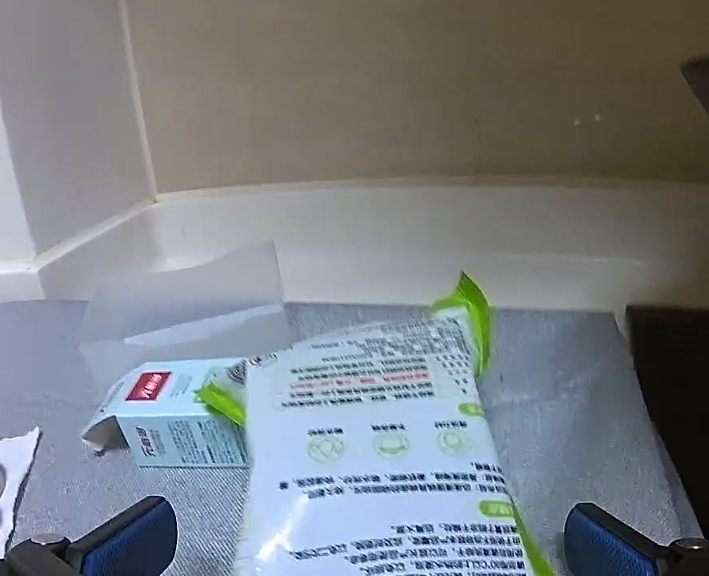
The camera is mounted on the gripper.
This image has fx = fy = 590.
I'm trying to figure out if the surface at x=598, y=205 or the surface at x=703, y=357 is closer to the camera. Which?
The surface at x=703, y=357

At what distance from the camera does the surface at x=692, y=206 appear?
About 358 mm

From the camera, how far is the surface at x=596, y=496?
About 171 mm

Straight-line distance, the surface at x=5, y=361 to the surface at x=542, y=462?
About 298 mm

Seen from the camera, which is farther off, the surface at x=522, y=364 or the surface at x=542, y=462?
The surface at x=522, y=364

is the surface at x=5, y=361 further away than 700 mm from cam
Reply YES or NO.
NO

